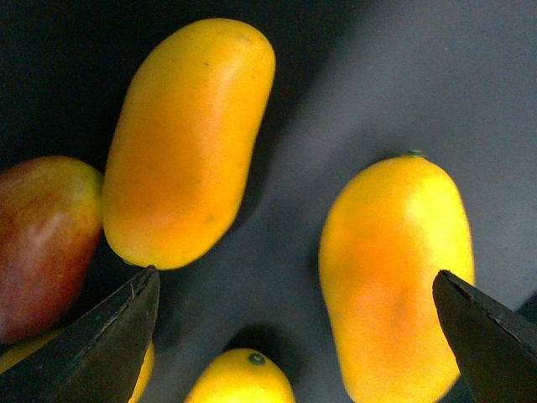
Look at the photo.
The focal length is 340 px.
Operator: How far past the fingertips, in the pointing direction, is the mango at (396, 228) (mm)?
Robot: 24 mm
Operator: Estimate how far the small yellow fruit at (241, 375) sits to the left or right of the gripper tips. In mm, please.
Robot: 21 mm left
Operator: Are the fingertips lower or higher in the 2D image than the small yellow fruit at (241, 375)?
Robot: higher
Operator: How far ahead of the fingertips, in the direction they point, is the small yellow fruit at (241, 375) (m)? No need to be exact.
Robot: 0.02 m
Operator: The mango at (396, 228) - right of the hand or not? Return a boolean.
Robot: true
